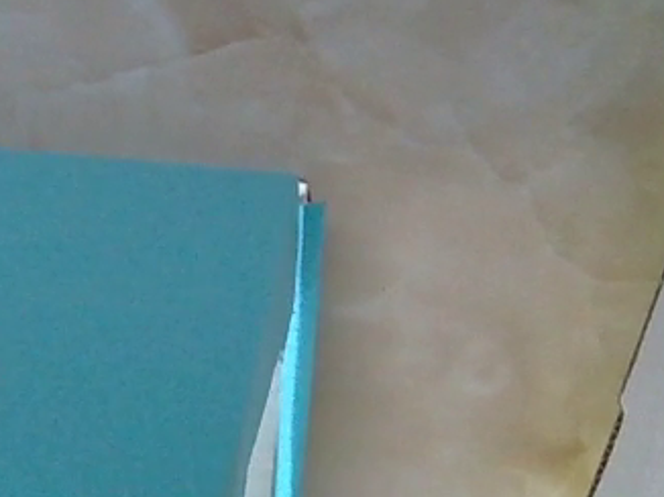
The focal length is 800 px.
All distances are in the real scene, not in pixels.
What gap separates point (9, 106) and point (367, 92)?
9.8cm

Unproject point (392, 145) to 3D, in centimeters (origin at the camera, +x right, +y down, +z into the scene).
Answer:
(1.5, -2.7, 21.7)

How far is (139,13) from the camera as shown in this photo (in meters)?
0.216

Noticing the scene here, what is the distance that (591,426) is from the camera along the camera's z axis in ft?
0.704

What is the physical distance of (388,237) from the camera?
215 mm

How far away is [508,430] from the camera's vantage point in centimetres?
21.4

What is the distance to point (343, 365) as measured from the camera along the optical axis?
0.213 metres

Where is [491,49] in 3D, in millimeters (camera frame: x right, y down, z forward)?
(41, -52, 220)

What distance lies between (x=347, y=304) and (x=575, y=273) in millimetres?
59

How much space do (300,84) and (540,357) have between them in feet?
0.310

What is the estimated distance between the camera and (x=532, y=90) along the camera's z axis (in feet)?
0.720

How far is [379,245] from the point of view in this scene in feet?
0.706

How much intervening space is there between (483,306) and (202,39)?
0.103 m

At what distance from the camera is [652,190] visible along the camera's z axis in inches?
8.63

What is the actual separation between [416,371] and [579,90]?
8.4 cm

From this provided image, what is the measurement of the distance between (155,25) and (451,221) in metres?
0.095

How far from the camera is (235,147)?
0.215 metres

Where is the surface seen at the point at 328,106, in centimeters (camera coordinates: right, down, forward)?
(-0.1, -3.8, 21.7)
